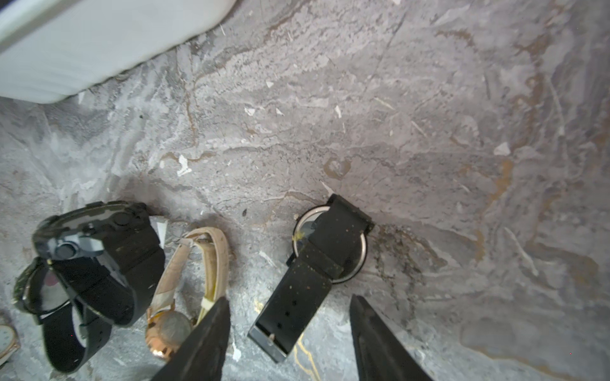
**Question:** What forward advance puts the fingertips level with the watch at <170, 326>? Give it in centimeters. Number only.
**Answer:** 2.2

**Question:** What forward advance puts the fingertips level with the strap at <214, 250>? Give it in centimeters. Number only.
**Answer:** 4.3

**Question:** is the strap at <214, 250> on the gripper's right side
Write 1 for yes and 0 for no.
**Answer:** 0

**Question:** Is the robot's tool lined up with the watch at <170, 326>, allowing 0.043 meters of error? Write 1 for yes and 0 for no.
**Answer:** 0

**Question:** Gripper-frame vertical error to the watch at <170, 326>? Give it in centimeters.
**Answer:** down 4.7

